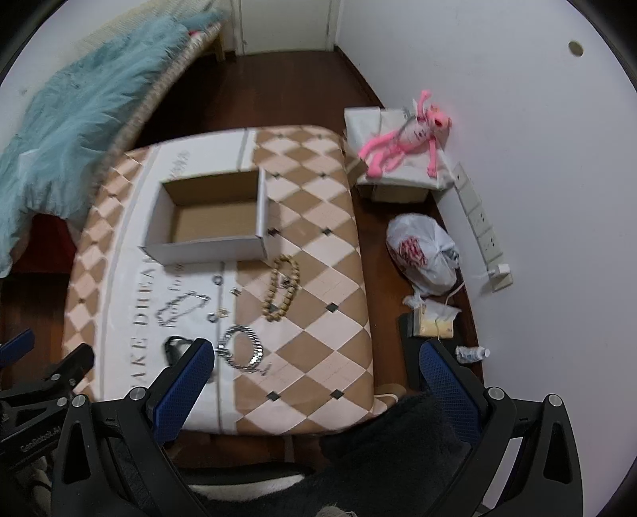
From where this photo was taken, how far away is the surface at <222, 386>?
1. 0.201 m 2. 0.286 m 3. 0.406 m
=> 2
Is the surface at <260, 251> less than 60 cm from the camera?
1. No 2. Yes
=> 2
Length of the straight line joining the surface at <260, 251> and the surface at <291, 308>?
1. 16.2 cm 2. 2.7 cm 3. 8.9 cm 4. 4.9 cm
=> 3
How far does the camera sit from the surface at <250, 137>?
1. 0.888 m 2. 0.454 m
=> 2
